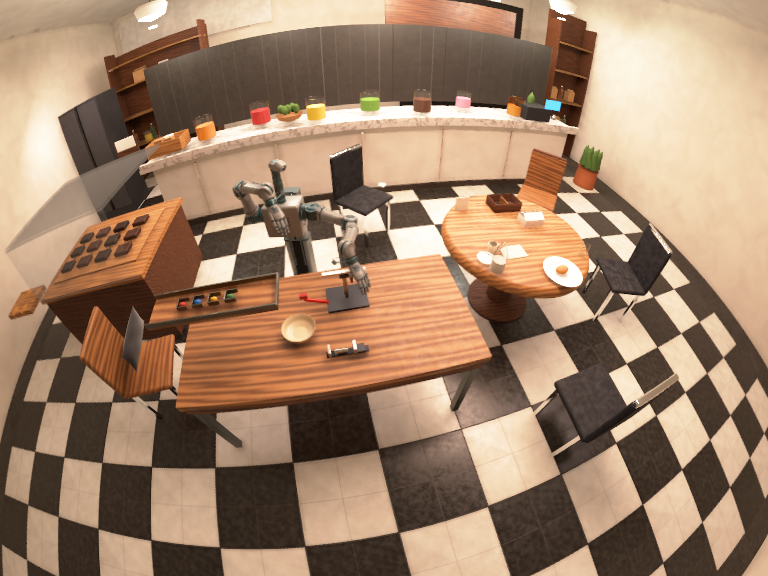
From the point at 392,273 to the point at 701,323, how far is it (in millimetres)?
4115

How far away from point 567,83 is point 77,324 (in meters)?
8.84

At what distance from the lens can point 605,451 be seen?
5.853 feet

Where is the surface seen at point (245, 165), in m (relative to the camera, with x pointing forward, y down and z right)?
(3.559, -1.570, -1.775)

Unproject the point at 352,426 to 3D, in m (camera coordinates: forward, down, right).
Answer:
(2.070, 0.978, -0.222)

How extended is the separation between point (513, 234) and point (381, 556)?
2472 mm

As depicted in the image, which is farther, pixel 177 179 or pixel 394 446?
pixel 177 179

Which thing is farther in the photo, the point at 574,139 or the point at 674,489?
the point at 574,139

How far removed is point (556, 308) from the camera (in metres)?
2.81

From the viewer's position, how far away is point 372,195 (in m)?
3.31

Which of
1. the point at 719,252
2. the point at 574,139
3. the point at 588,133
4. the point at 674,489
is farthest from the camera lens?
the point at 574,139

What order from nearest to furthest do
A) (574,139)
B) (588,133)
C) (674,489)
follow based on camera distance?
1. (674,489)
2. (588,133)
3. (574,139)

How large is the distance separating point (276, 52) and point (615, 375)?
5.42 m

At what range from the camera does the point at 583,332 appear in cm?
259.4

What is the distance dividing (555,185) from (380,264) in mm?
2770

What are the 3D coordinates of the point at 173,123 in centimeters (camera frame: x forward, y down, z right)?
(347.8, -243.2, -311.1)

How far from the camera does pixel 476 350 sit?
5.225 feet

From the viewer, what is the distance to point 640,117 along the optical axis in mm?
3688

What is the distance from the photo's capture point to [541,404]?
198.1cm

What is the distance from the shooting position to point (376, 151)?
3.87 metres

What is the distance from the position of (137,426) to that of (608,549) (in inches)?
148.09

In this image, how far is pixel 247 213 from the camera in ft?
6.25

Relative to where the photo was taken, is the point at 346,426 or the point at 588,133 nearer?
the point at 346,426
